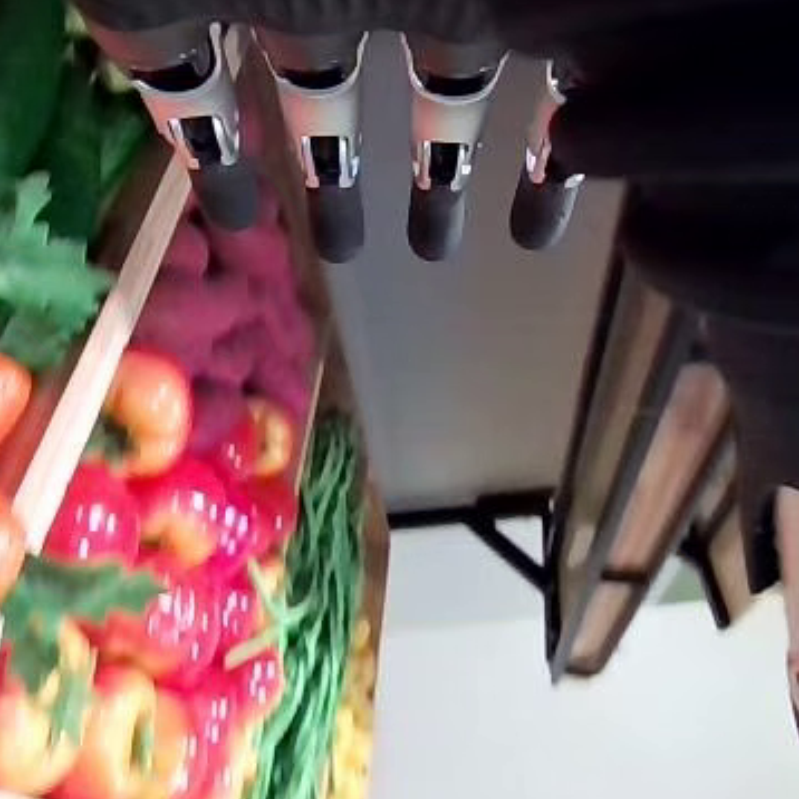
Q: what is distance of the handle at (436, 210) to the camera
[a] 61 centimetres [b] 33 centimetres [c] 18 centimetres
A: c
